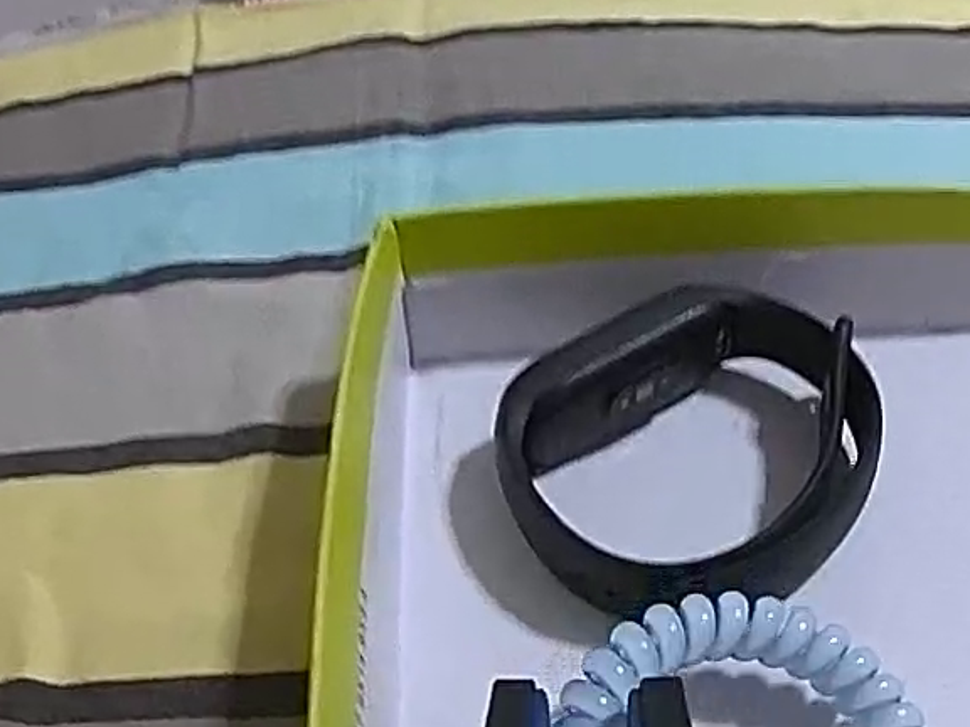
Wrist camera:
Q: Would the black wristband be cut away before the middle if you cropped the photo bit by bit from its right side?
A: Yes.
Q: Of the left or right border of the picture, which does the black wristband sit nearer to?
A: Right.
